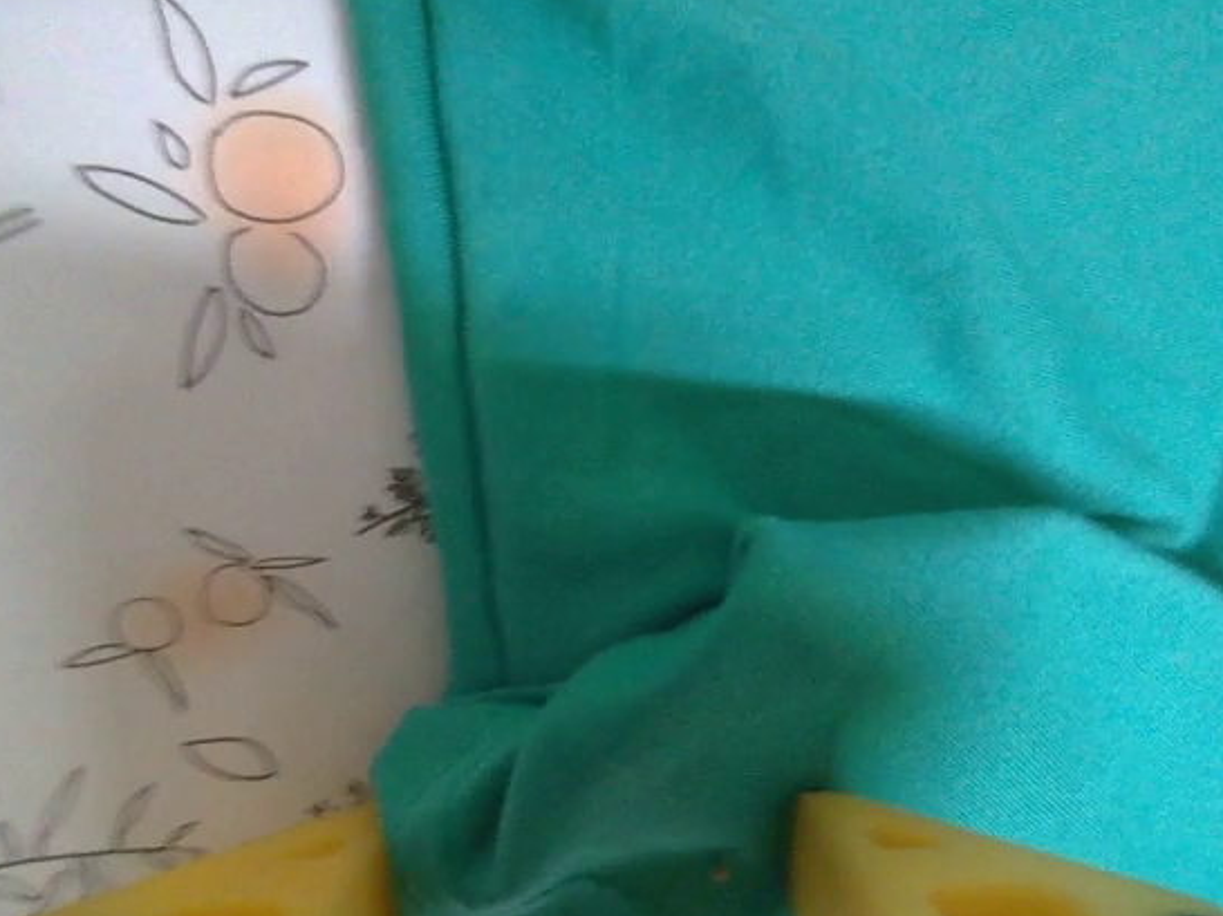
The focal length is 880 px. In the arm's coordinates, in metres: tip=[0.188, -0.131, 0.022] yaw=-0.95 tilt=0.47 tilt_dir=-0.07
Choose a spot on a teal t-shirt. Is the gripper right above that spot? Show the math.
Teal t-shirt: at (605, 760)
Spot straight below the gripper: (606, 833)
Offset right in the picture ≈ -0.002 m
Offset up in the picture ≈ 0.011 m
Picture right, in the arm's axes = (cos(yaw), sin(yaw)) = (cos(-0.95), sin(-0.95)) = (0.582, -0.813)
Picture up, in the arm's axes = (-sin(yaw), cos(yaw)) = (0.813, 0.582)
Move = offset right × picture right + offset up × picture up = -0.002 × (0.582, -0.813) + 0.011 × (0.813, 0.582) = (0.008, 0.008) m
New position = tip + move = (0.188, -0.131) + (0.008, 0.008) = (0.196, -0.123) m
Length of the move = √(0.008² + 0.008²) = 0.011 m
Lined up (within 0.02 m)? 0.011 < 0.02, so yes
